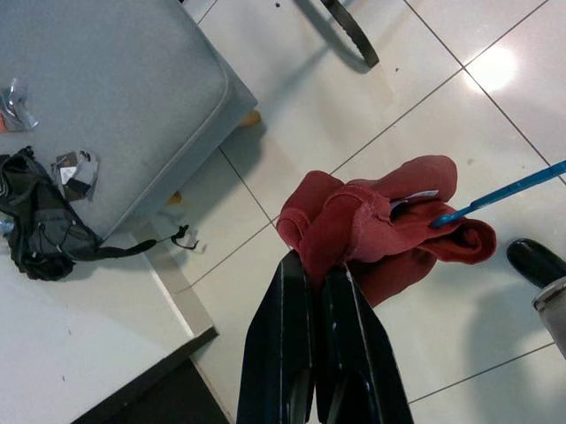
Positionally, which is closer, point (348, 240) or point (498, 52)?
point (348, 240)

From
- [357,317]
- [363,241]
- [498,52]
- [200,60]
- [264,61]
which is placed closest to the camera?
[357,317]

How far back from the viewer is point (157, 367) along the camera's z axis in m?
0.896

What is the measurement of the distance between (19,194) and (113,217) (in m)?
0.201

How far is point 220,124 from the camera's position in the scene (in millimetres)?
728

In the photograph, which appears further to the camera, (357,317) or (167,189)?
(167,189)

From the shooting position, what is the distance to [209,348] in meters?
1.132

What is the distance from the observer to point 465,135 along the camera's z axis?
78.4cm

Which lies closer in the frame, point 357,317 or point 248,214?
point 357,317

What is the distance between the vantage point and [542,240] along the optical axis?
0.750 m

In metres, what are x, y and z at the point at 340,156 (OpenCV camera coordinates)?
(0.136, -0.133, 0.898)

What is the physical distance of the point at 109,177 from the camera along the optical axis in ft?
2.332

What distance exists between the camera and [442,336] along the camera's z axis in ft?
2.820

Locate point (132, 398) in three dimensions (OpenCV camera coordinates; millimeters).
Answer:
(-358, 442, 834)

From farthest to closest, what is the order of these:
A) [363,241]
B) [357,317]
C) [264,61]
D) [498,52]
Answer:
[264,61] > [498,52] > [363,241] > [357,317]

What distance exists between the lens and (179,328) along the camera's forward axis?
3.319ft

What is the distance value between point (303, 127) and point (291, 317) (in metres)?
0.886

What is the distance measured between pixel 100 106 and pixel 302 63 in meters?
0.483

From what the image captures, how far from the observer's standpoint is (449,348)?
85.6cm

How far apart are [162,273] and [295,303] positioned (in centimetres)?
107.3

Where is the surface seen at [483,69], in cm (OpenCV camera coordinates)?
(42.0, -29.9, 75.7)

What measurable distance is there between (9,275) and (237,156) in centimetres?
60.0

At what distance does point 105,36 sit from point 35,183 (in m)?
0.325
